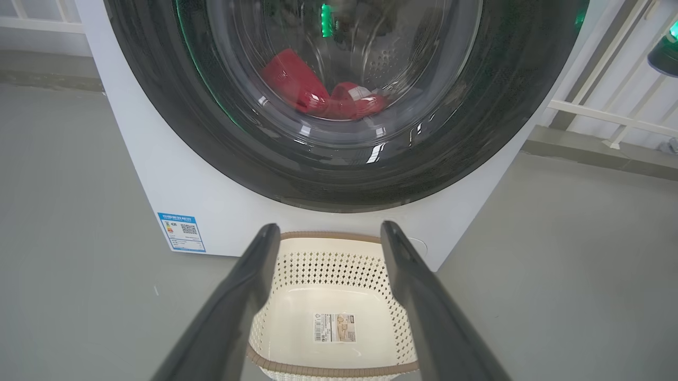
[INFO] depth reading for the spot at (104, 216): 54.5 cm.
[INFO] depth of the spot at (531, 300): 62.5 cm.
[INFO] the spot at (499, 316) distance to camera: 57.1 cm.
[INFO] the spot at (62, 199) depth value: 55.4 cm.
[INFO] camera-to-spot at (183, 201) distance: 43.1 cm.
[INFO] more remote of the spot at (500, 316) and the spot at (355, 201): The spot at (500, 316).
